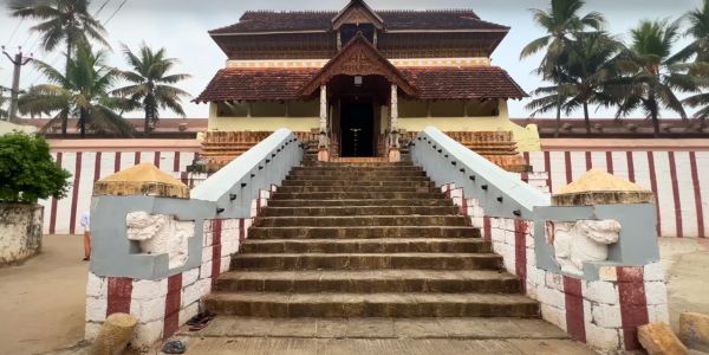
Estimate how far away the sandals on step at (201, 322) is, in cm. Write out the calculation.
Opposite edges: (189, 330), (213, 313)
Real size ≈ 28.2 cm
Size in the image = √((213 − 189)² + (330 − 313)²) = 29 px
Focal length ≈ 370 px
Depth = focal length × real size ÷ size in the image = 370 × 28.2 ÷ 29 = 359.8 cm
